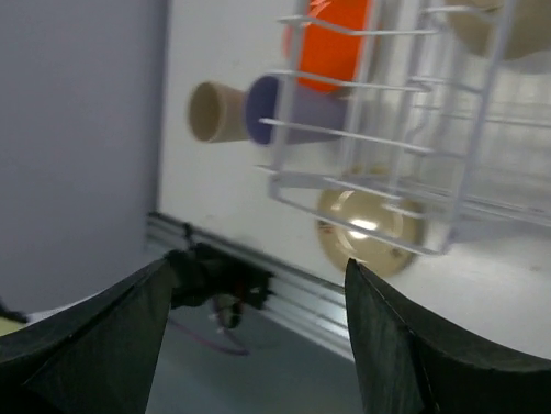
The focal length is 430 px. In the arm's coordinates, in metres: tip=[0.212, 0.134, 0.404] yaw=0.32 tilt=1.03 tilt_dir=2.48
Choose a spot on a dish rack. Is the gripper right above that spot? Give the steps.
Dish rack: at (498, 145)
Going straight down, the gripper lands at: (537, 209)
Gap right in the image ≈ -0.038 m
Gap up in the image ≈ 0.066 m
Image right, in the arm's axes = (cos(yaw), sin(yaw)) = (cos(0.32), sin(0.32)) = (0.949, 0.315)
Image up, in the arm's axes = (-sin(yaw), cos(yaw)) = (-0.315, 0.949)
Move = gap right · image right + gap up · image up = -0.038 · (0.949, 0.315) + 0.066 · (-0.315, 0.949) = (-0.057, 0.051) m
Target = tip + move = (0.212, 0.134) + (-0.057, 0.051) = (0.155, 0.185) m
Length of the move = √((-0.057)² + 0.051²) = 0.076 m
Lined up (within 0.02 m)? 0.076 ≥ 0.02, so no
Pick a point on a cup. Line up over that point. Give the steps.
Cup: at (321, 110)
Going straight down, the gripper lands at: (537, 209)
Gap right in the image ≈ -0.238 m
Gap up in the image ≈ 0.119 m
Image right, in the arm's axes = (cos(yaw), sin(yaw)) = (cos(0.32), sin(0.32)) = (0.949, 0.315)
Image up, in the arm's axes = (-sin(yaw), cos(yaw)) = (-0.315, 0.949)
Move = gap right · image right + gap up · image up = -0.238 · (0.949, 0.315) + 0.119 · (-0.315, 0.949) = (-0.263, 0.038) m
Target = tip + move = (0.212, 0.134) + (-0.263, 0.038) = (-0.051, 0.172) m
Length of the move = √((-0.263)² + 0.038²) = 0.266 m
Lined up before the move (within 0.02 m)? 0.266 ≥ 0.02, so no
